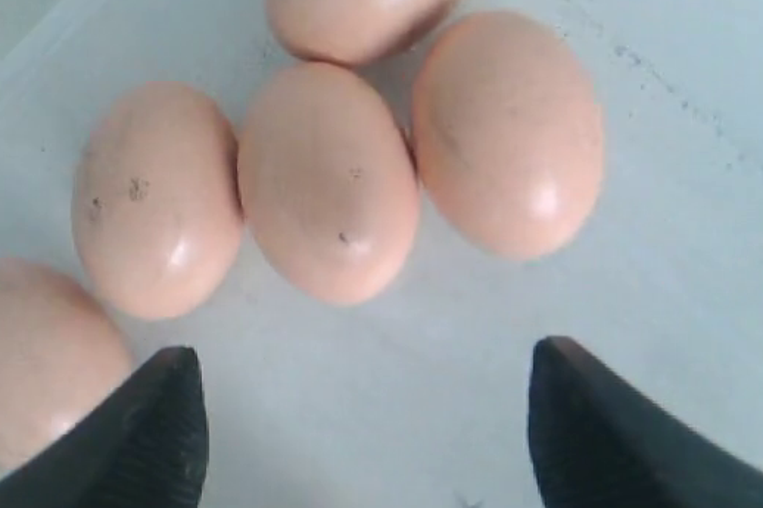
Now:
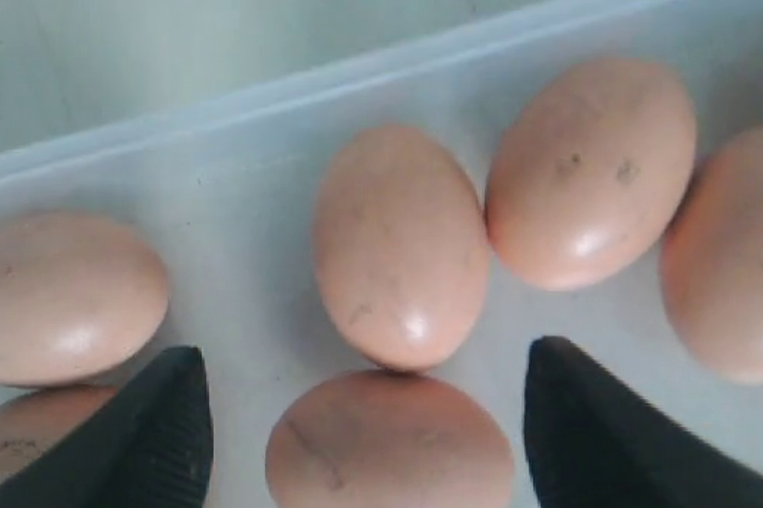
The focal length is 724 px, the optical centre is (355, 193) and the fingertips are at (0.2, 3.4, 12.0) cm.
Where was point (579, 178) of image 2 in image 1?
[106, 215]
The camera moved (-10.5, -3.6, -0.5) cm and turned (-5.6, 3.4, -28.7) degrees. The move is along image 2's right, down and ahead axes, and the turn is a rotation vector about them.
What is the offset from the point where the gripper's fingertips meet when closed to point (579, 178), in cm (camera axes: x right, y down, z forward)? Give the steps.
Same point in image 1: (106, 215)
Lens distortion: small
Corrected for the turn = (106, 215) rotated by (5.6, -3.4, 28.7) degrees = (94, 10)
Disparity in x = 94 - 579 = -485 px
Pixels from centre = 94 - 355 = -261 px
Depth = (focal length * move right - pixels from centre * move ahead) / disparity = (724 * (-10.5) - (-261) * (-0.5)) / (-485) = (-7602 - 130.5) / (-485) = -7732.5 / (-485) = 15.9 cm
Right of the camera = (x - centre x) * depth / focal length = (579 - 355) * 15.9 / 724 = 4.9 cm
Down from the camera = (y - centre y) * depth / focal length = (178 - 193) * 15.9 / 724 = -0.3 cm
Offset = (right, down, depth) - fingertips = (4.9, -0.3, 15.9) - (0.2, 3.4, 12.0) = (4.7, -3.7, 3.9) cm
Would the fingertips close on that exact spot? no
